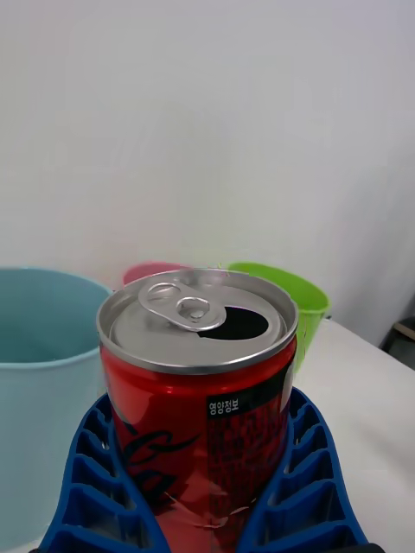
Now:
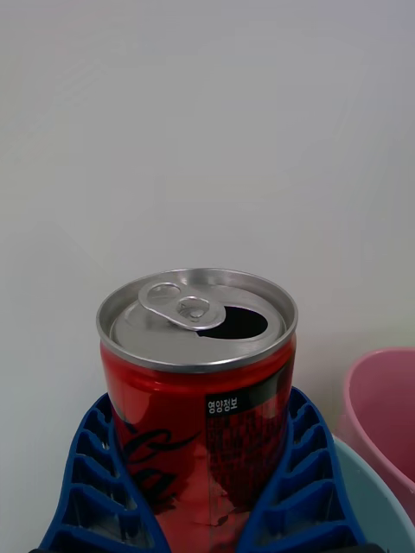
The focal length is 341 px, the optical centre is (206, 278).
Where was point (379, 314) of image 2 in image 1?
[175, 252]
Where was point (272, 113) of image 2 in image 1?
[100, 99]
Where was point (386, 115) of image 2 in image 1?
[178, 119]
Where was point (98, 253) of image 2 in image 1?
out of view
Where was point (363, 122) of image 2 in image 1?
[163, 119]
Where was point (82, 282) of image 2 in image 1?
out of view
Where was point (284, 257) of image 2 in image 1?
[106, 198]
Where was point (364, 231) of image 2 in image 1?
[164, 191]
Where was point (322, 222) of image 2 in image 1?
[134, 179]
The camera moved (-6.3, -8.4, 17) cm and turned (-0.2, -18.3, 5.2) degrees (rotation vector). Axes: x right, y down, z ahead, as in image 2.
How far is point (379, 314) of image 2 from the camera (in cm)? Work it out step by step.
In image 1: (175, 252)
Lens distortion: small
Without the rotation = (175, 252) rotated by (0.2, 18.3, -5.2) degrees = (283, 248)
Shift in x = 283 - 379 = -96 px
Pixels from centre = 283 - 206 = 77 px
Depth = (focal length · move right - pixels from centre · move ahead) / shift = (341 · (-6.3) - 77 · 17) / (-96) = (-2148.3 - 1309) / (-96) = -3457.3 / (-96) = 36.0 cm
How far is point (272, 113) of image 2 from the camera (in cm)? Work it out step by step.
In image 1: (100, 99)
Lens distortion: small
Without the rotation = (100, 99) rotated by (0.2, 18.3, -5.2) degrees = (197, 112)
Shift in x = 197 - 272 = -75 px
Pixels from centre = 197 - 206 = -9 px
Depth = (focal length · move right - pixels from centre · move ahead) / shift = (341 · (-6.3) - (-9) · 17) / (-75) = (-2148.3 - (-153)) / (-75) = -1995.3 / (-75) = 26.6 cm
